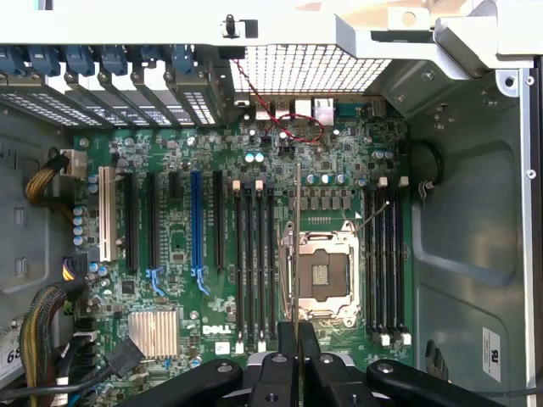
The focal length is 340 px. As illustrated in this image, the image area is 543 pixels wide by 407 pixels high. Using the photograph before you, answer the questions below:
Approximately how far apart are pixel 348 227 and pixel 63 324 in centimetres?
28.4

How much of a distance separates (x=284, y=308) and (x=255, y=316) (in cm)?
2.9

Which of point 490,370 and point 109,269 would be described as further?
point 109,269

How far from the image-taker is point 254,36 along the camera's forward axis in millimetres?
173

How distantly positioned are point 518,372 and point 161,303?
0.28 meters

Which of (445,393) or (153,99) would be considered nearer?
(445,393)

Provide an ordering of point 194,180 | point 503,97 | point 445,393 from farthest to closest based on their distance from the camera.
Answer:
1. point 194,180
2. point 503,97
3. point 445,393

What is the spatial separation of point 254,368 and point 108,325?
271 millimetres

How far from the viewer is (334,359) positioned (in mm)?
102

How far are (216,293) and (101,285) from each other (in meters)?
0.11

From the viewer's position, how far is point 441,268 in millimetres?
282

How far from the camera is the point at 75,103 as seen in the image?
0.24 m

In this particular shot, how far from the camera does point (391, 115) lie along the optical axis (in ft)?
1.09

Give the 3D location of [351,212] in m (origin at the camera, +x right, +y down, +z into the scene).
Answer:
(0.079, 0.005, 0.328)

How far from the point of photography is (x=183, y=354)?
1.048 ft

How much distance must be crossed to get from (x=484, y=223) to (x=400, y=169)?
0.12 m

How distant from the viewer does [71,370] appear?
28.3 cm

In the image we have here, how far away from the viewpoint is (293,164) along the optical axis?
0.33 meters

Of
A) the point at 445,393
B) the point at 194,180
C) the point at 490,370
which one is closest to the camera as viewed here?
the point at 445,393

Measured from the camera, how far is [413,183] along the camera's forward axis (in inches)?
12.90

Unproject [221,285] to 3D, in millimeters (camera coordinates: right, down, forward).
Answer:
(-48, 75, 323)

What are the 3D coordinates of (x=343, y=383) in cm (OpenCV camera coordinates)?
(1.9, 4.5, 8.5)

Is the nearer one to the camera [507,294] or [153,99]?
[507,294]
